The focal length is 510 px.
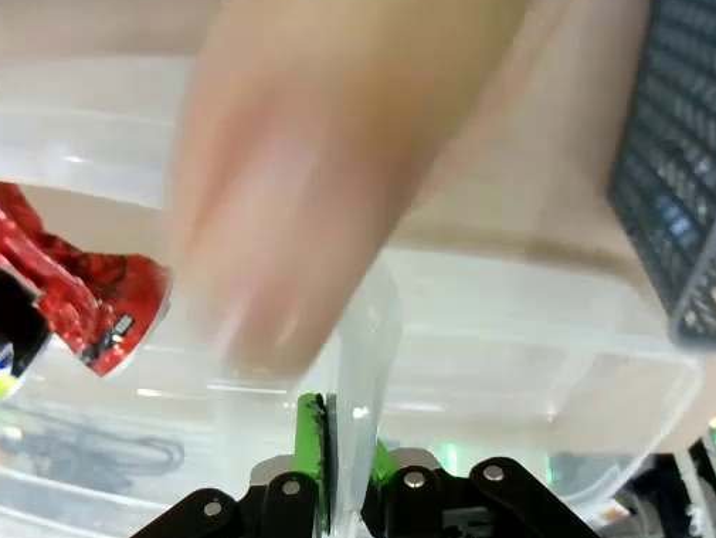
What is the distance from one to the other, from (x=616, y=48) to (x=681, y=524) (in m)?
2.068

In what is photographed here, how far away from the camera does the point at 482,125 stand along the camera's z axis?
11.45 inches

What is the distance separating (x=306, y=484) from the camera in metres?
0.104

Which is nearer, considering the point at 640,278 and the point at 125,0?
the point at 125,0

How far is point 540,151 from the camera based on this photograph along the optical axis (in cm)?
30.1

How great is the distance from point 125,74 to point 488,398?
38.0 cm

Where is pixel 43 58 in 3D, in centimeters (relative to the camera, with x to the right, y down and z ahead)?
(-18.5, -13.0, 25.0)

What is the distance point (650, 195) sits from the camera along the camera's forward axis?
0.258 m

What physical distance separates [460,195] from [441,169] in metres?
0.022

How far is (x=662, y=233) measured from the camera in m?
0.244

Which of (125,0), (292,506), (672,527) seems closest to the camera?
(292,506)

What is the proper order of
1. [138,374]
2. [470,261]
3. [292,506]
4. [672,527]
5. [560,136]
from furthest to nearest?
[672,527]
[138,374]
[470,261]
[560,136]
[292,506]

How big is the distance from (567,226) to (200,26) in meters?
0.263

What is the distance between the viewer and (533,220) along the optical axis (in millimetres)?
330

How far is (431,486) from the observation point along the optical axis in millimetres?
103

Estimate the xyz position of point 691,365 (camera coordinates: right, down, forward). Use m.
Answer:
(0.223, 0.059, 0.288)

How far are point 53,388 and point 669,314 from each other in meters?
0.513

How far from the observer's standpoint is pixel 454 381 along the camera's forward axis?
422mm

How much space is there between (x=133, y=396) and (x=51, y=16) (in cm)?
33.4

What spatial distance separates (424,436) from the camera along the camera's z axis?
0.469 metres

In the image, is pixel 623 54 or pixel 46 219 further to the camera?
pixel 46 219

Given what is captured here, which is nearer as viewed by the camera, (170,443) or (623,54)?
(623,54)

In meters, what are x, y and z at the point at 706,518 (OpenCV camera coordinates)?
(1.176, 0.786, 1.271)
